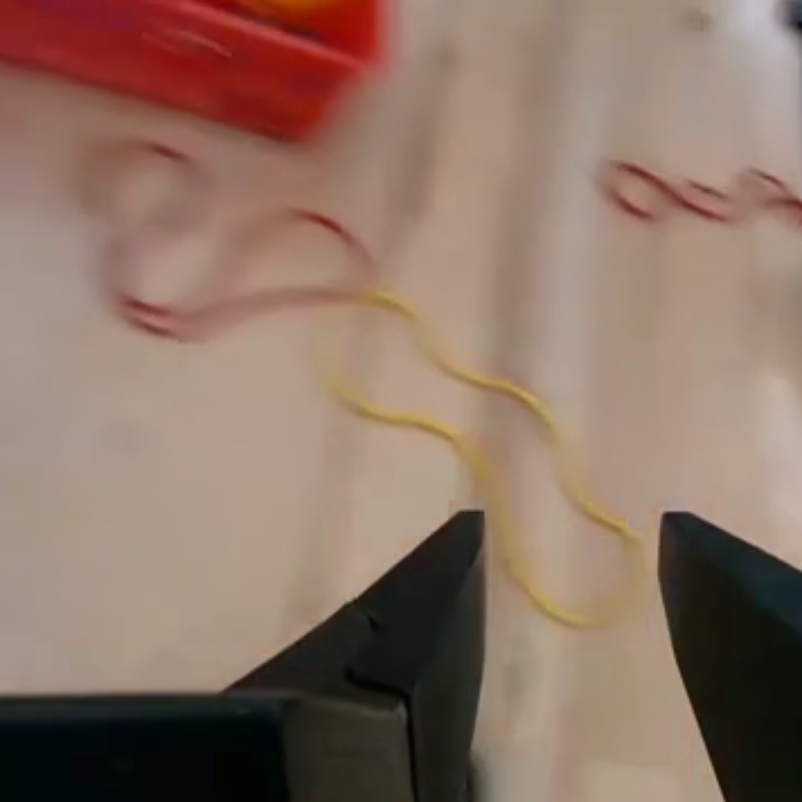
what's the side-to-side gap from the fingers to the red basket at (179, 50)
Left 0.119 m
Estimate how far from the lens the red basket is.
Approximately 0.237 m
